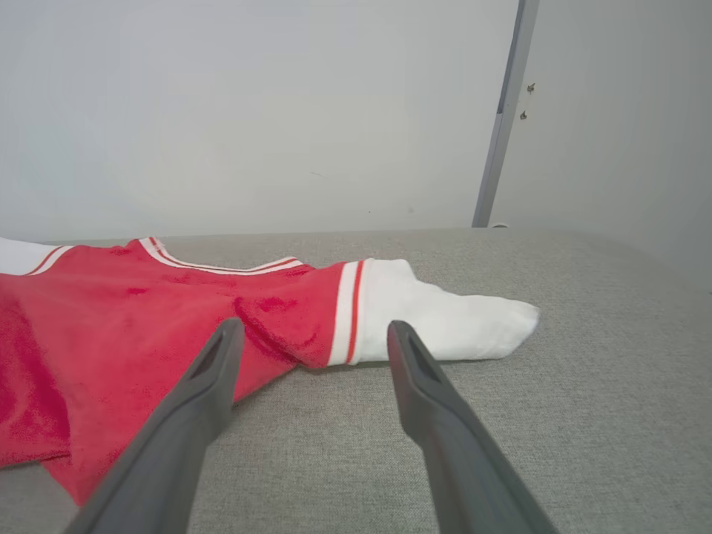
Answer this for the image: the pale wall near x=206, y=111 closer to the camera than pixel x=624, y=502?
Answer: Nope
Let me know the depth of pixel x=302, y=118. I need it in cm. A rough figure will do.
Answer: Its depth is about 52 centimeters.
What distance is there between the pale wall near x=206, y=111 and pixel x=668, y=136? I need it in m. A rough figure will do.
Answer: Somewhere around 0.70 meters.
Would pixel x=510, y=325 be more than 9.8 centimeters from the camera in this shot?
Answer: Yep
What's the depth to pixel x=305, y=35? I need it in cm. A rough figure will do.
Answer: Maybe 47 centimeters.
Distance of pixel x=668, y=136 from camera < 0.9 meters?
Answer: Yep
